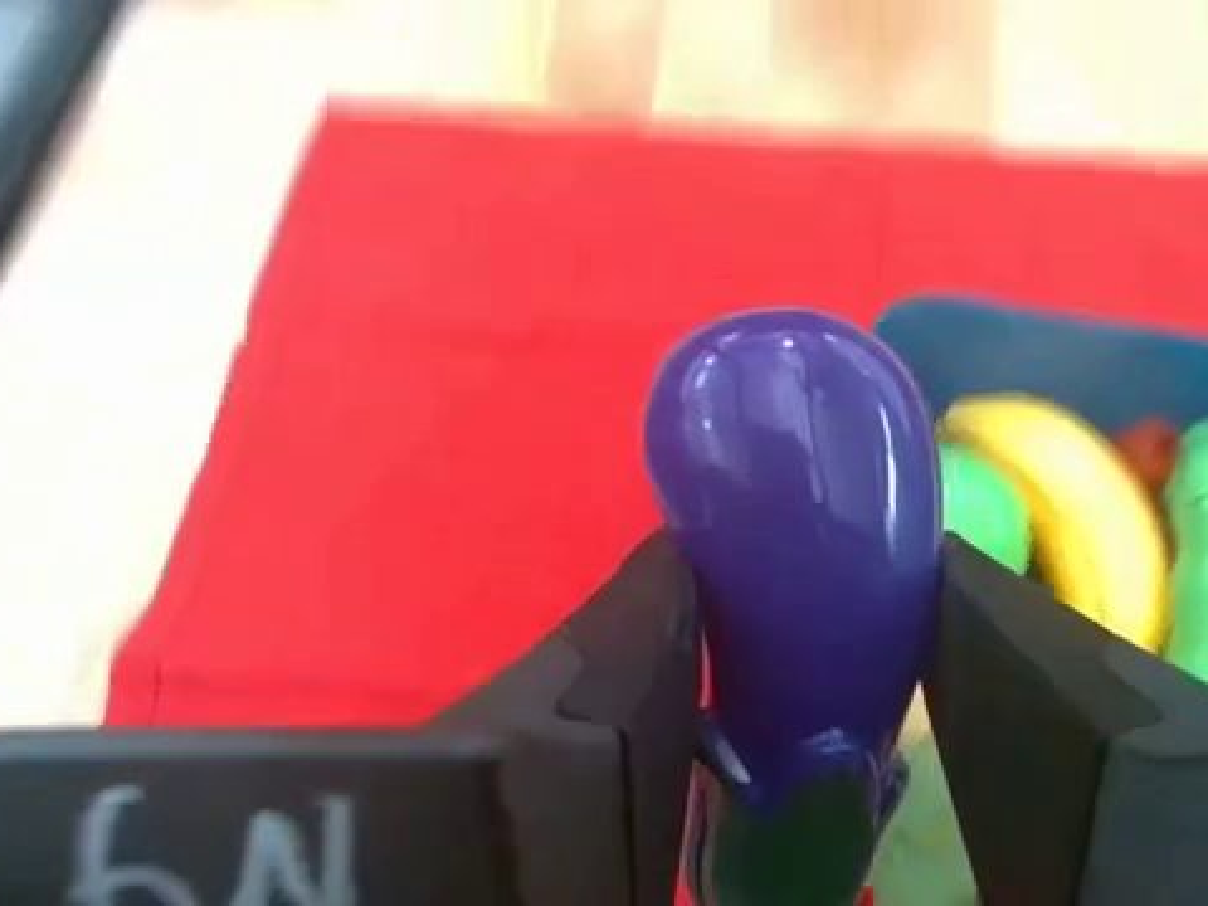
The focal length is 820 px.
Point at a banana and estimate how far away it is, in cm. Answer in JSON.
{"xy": [1098, 529], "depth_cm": 22.2}
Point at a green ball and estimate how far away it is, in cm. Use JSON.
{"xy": [987, 514], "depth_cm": 21.0}
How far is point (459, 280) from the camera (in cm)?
29.1
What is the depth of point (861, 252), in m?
0.294
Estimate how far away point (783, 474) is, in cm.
8.9
